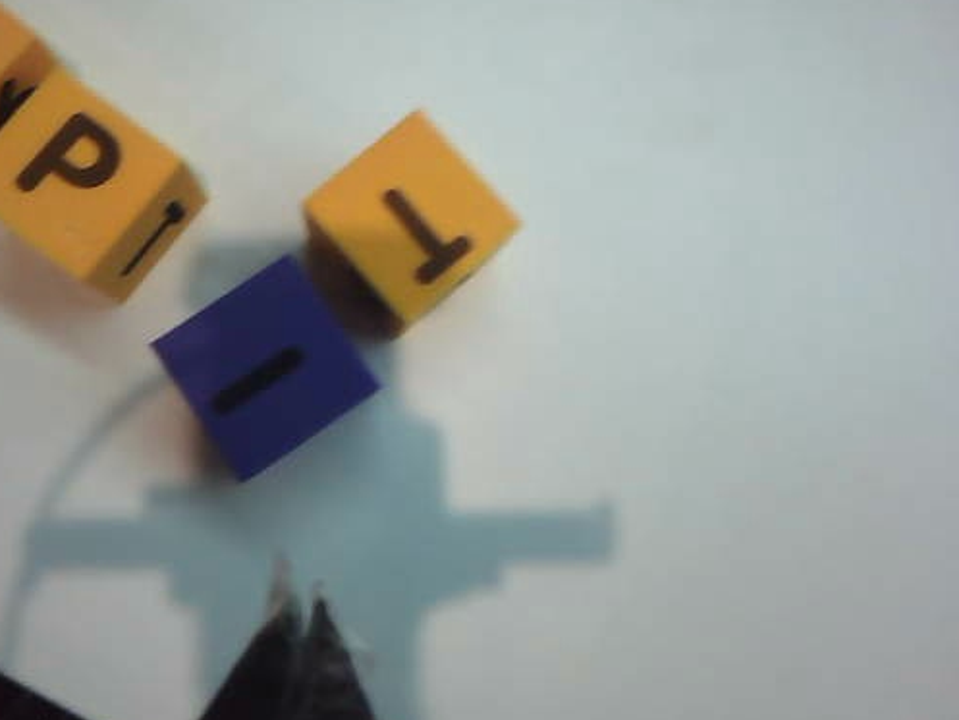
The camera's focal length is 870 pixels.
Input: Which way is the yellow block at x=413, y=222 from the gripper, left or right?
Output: right
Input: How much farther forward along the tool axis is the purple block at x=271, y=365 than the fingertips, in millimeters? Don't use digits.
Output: one hundred forty-nine millimetres
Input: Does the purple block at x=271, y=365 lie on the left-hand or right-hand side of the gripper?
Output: left
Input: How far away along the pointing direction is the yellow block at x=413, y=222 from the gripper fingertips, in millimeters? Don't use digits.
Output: one hundred eighty-two millimetres
